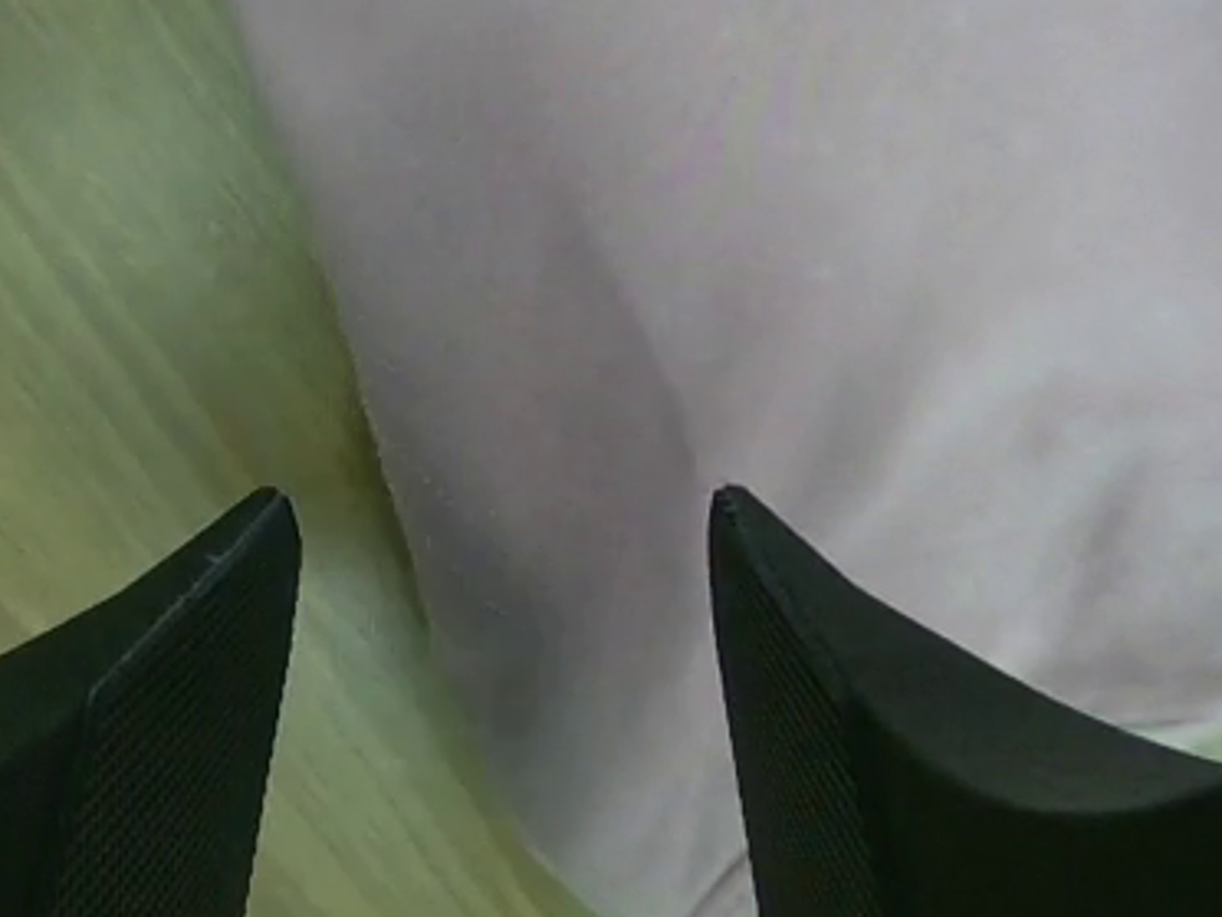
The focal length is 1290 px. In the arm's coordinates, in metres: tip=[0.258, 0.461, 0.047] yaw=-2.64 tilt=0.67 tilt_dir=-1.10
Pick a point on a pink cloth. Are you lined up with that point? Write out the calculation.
Pink cloth: pixel (921, 44)
Spot straight below the gripper: (497, 457)
Error right in the picture ~ 0.053 m
Error up in the picture ~ 0.053 m
Picture right, in the arm's axes = (cos(yaw), sin(yaw)) = (cos(-2.64), sin(-2.64)) = (-0.877, -0.481)
Picture up, in the arm's axes = (-sin(yaw), cos(yaw)) = (0.481, -0.877)
Move = error right * picture right + error up * picture up = 0.053 * (-0.877, -0.481) + 0.053 * (0.481, -0.877) = (-0.021, -0.072) m
Goal = tip + move = (0.258, 0.461) + (-0.021, -0.072) = (0.237, 0.389) m
Distance to move = sqrt((-0.021)**2 + (-0.072)**2) = 0.075 m
Lined up (within 0.02 m)? 0.075 >= 0.02, so no
